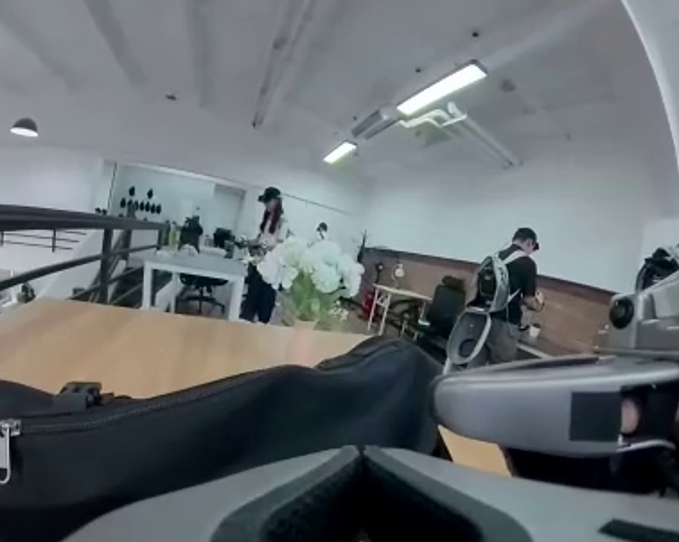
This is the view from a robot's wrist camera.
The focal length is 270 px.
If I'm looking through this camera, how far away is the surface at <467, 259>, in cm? 340.9 centimeters
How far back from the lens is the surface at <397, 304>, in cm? 405.5 centimeters
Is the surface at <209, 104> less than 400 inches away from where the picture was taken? yes
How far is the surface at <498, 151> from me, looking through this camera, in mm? 2874 millimeters
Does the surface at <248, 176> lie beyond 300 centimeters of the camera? yes
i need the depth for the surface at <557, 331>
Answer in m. 2.230 meters
